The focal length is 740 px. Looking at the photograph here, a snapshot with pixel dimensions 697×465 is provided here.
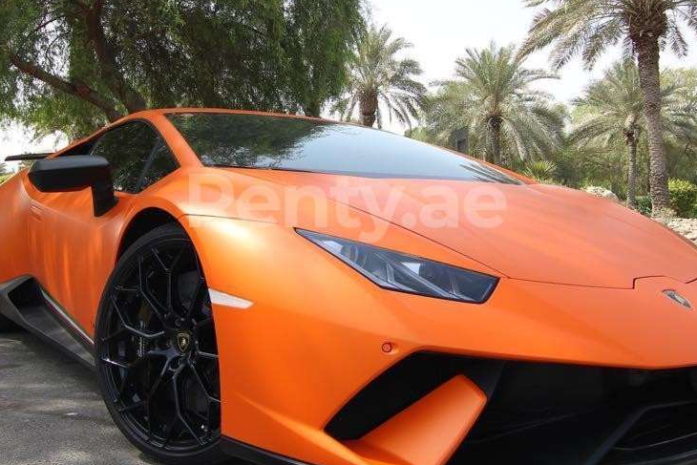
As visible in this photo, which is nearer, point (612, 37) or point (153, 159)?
point (153, 159)

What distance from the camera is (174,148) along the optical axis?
2.77m

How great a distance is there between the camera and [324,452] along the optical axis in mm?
1793

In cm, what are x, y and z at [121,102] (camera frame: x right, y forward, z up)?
(-365, 1177, 209)

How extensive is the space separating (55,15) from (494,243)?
11.1m

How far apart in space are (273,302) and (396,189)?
71cm

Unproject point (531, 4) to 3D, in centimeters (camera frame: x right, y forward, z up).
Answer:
(508, 2021, 635)

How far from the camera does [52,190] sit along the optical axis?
2636 millimetres

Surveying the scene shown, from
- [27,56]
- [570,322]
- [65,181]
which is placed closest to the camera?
[570,322]

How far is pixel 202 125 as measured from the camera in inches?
119

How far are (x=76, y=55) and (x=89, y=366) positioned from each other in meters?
10.0

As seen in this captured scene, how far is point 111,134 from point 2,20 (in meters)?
6.57

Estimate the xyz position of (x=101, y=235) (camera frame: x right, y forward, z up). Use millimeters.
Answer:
(-935, 2798, -10)

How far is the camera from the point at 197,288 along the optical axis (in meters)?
2.21

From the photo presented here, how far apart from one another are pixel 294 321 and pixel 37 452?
1.17m

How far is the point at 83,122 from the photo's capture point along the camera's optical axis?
1388cm

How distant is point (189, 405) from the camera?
2.26 m

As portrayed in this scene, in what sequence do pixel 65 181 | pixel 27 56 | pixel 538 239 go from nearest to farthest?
pixel 538 239, pixel 65 181, pixel 27 56

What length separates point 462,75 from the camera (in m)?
31.3

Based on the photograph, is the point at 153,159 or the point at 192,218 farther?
the point at 153,159

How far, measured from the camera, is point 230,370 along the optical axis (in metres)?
2.01

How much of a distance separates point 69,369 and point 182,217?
165 cm
